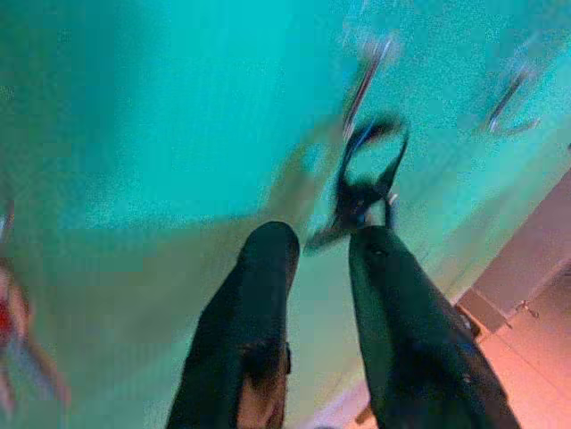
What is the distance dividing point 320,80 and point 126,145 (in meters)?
0.048

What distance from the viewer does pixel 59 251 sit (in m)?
0.075

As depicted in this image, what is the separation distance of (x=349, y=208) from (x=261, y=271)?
54 millimetres

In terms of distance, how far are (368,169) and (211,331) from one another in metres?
0.078

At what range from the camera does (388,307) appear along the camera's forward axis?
70mm

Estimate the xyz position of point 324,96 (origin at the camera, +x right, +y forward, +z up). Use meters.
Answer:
(0.009, 0.094, 0.030)

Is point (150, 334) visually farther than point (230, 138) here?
Yes

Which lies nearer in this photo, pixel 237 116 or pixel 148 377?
pixel 237 116

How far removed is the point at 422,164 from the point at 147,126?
0.116m

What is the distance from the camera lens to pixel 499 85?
153 millimetres

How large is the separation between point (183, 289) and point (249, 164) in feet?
0.140

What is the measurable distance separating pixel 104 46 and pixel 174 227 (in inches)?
1.74

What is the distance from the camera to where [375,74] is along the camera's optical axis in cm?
9.9

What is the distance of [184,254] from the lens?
99mm

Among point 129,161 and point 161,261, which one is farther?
point 161,261

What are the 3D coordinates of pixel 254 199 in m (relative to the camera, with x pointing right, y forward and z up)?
(-0.009, 0.103, 0.004)

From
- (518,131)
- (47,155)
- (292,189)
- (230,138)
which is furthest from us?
(518,131)

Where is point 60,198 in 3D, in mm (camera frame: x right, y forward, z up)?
(-43, 69, 3)

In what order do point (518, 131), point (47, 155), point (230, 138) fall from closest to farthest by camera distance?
point (47, 155), point (230, 138), point (518, 131)

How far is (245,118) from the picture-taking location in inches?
3.30

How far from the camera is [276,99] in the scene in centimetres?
8.6

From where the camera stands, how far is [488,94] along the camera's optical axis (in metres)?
0.151

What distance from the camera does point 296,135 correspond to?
0.097m
